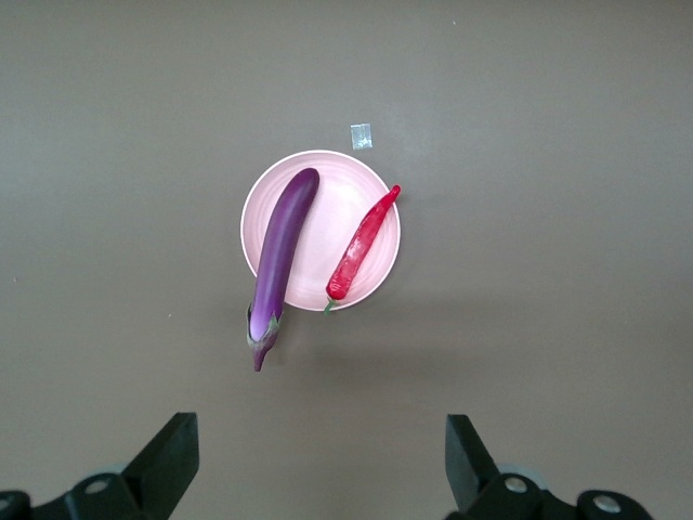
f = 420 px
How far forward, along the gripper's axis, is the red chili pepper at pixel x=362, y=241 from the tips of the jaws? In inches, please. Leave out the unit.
13.7

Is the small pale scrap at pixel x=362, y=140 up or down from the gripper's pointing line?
up

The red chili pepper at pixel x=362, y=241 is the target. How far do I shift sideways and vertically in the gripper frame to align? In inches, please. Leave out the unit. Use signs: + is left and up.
[-1.0, 2.4]

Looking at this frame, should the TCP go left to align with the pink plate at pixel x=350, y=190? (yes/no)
No

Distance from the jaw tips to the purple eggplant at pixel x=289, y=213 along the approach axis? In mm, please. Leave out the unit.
333

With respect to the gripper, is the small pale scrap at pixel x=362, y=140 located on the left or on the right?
right

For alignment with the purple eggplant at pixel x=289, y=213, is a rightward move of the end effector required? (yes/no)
No

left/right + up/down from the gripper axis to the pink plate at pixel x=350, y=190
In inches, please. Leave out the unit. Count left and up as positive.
[-0.4, 4.8]

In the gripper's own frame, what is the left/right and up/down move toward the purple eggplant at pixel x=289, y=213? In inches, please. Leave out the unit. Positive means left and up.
[2.4, 3.6]

